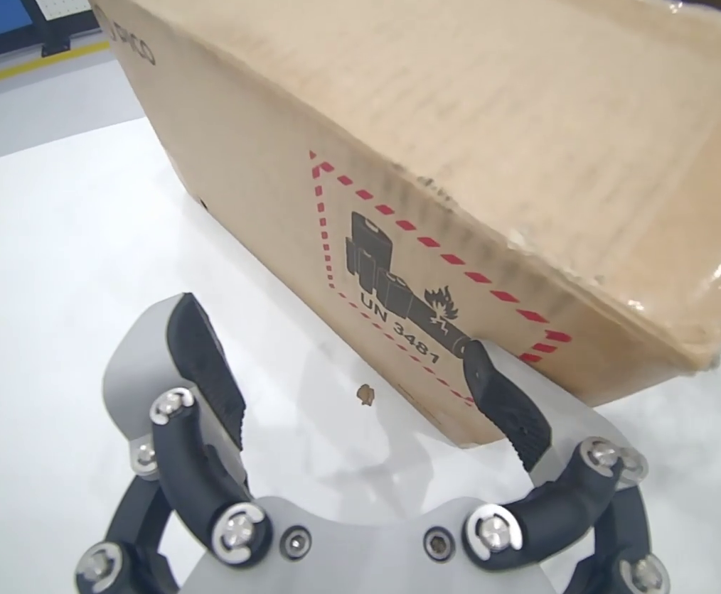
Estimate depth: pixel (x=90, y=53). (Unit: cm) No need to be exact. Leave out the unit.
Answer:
156
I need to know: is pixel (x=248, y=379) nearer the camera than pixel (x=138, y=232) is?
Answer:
Yes.
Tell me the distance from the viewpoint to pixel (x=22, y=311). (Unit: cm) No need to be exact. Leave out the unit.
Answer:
24
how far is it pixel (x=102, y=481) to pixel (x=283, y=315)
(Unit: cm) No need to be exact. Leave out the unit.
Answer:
15
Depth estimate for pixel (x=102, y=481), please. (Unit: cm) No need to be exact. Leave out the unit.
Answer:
19
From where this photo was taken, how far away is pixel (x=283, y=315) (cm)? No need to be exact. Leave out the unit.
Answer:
25
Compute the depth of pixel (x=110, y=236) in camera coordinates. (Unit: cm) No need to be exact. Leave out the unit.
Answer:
28
